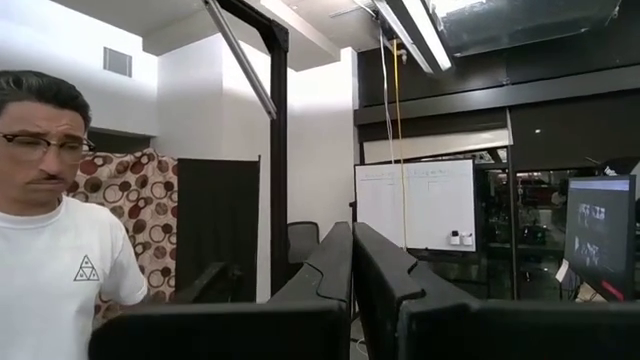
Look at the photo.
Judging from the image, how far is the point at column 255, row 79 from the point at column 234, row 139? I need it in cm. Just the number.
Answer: 249.4
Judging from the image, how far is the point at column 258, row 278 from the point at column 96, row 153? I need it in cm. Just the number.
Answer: 175.6
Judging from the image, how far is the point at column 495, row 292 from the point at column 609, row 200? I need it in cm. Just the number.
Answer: 276.1
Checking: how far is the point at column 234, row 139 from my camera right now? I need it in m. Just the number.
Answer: 3.113
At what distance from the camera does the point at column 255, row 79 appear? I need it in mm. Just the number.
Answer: 729
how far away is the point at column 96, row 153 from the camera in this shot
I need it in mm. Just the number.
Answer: 1982
